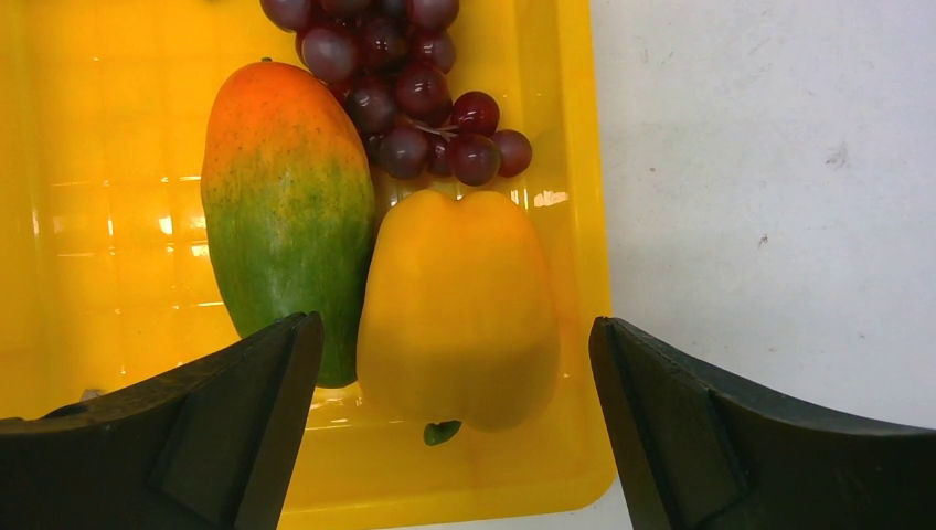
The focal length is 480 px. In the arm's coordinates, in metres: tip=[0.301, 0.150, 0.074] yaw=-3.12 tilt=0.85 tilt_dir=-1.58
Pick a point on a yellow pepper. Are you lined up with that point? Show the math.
Yellow pepper: pixel (459, 326)
Spot straight below the gripper: (454, 321)
Offset right in the image: about 0.001 m
Offset up in the image: about -0.002 m
Image right, in the arm's axes = (cos(yaw), sin(yaw)) = (cos(-3.12), sin(-3.12)) = (-1.000, -0.022)
Image up, in the arm's axes = (-sin(yaw), cos(yaw)) = (0.022, -1.000)
Move = offset right * image right + offset up * image up = 0.001 * (-1.000, -0.022) + (-0.002) * (0.022, -1.000) = (-0.001, 0.002) m
Goal = tip + move = (0.301, 0.150) + (-0.001, 0.002) = (0.300, 0.152) m
Distance to move = sqrt((-0.001)^2 + 0.002^2) = 0.002 m
Lined up (within 0.02 m)? 0.002 < 0.02, so yes
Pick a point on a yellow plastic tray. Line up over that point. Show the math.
Yellow plastic tray: pixel (115, 65)
Spot straight below the gripper: (454, 321)
Offset right in the image: about -0.149 m
Offset up in the image: about 0.104 m
Image right, in the arm's axes = (cos(yaw), sin(yaw)) = (cos(-3.12), sin(-3.12)) = (-1.000, -0.022)
Image up, in the arm's axes = (-sin(yaw), cos(yaw)) = (0.022, -1.000)
Move = offset right * image right + offset up * image up = -0.149 * (-1.000, -0.022) + 0.104 * (0.022, -1.000) = (0.151, -0.101) m
Goal = tip + move = (0.301, 0.150) + (0.151, -0.101) = (0.452, 0.049) m
Distance to move = sqrt(0.151^2 + (-0.101)^2) = 0.182 m
Lined up to begin with (within 0.02 m)? 0.182 >= 0.02, so no
